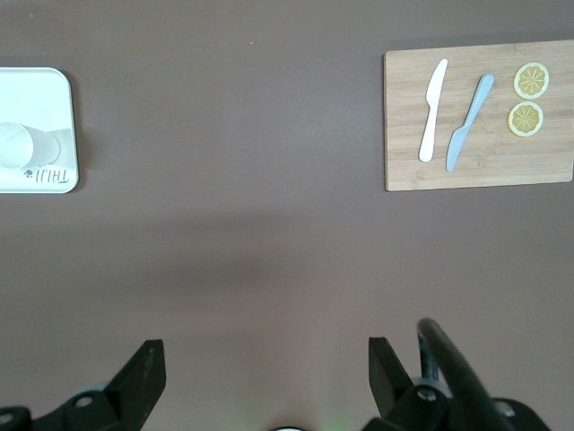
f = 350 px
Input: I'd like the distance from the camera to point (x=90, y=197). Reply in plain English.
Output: I'd say 64.5 centimetres.
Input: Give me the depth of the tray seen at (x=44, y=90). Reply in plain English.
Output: About 61.2 centimetres.
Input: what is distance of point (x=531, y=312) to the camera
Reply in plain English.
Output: 66.8 centimetres from the camera.
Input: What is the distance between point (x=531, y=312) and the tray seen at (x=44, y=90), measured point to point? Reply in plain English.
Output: Estimated: 99.7 centimetres.
